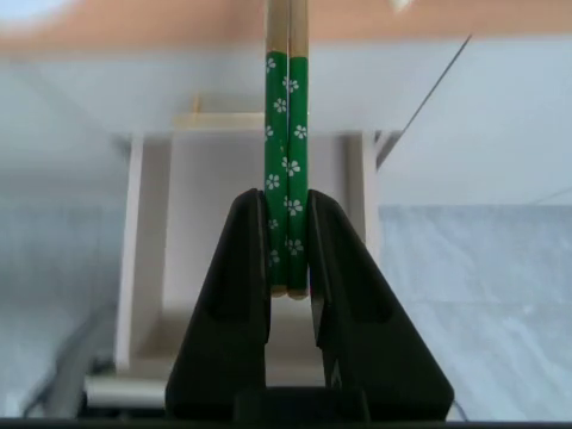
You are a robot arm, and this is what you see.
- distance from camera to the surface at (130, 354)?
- 528 mm.
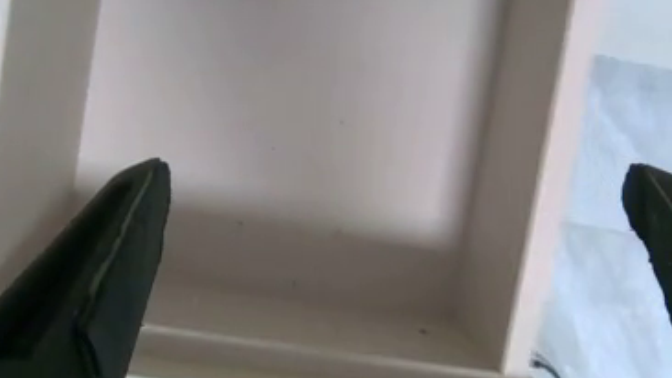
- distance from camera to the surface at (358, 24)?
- 498 mm.
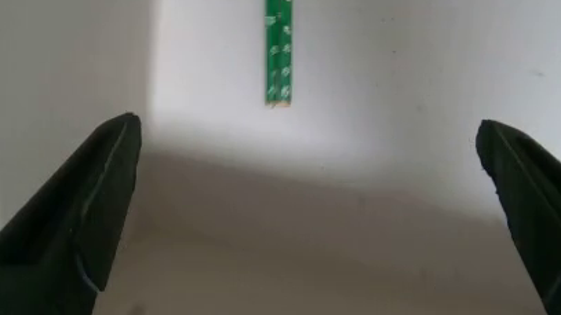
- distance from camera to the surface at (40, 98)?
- 182 mm.
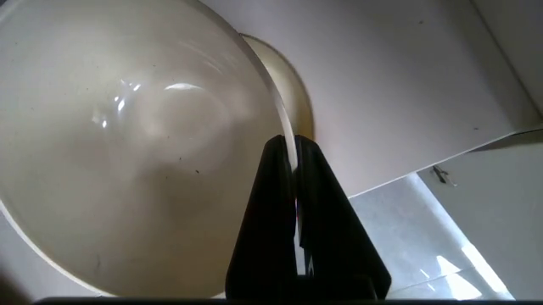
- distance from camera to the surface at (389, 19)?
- 194 mm.
